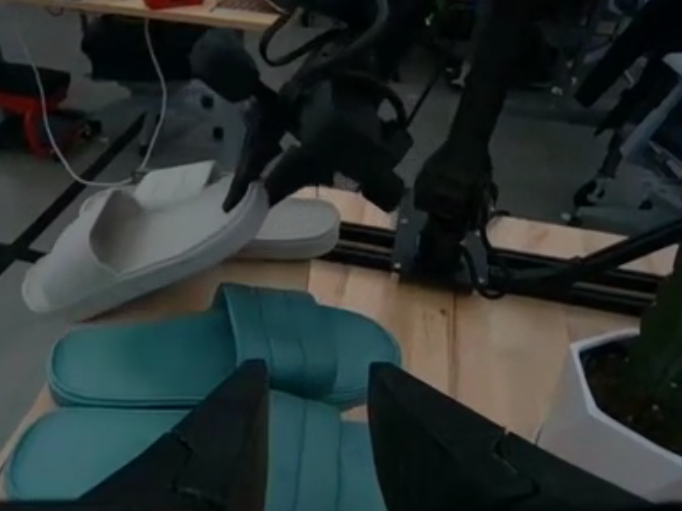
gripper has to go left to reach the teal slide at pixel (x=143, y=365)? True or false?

True

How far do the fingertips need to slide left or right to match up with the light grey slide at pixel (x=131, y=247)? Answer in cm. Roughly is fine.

13 cm left to line up with the light grey slide at pixel (x=131, y=247).

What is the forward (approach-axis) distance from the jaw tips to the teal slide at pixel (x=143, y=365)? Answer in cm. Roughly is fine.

Still 28 cm.

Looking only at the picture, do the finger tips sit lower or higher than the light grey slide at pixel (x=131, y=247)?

The finger tips are lower in the picture.

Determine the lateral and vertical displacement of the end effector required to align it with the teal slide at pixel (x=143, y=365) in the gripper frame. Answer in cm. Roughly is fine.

To center the teal slide at pixel (x=143, y=365) on the tool axis, the gripper moves 10 cm left and 14 cm down.

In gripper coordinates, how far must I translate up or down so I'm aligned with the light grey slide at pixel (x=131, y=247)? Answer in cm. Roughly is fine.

The TCP, moving up or down in the tool frame to center on the light grey slide at pixel (x=131, y=247), needs to go 8 cm down.

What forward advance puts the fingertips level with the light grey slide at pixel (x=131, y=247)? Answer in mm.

The light grey slide at pixel (x=131, y=247) is 380 mm ahead.

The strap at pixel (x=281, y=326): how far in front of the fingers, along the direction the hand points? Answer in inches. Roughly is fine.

Approximately 11 in.

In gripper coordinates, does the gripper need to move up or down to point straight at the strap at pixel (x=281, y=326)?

For pointing at the strap at pixel (x=281, y=326), the required vertical shift in the gripper's frame is down.

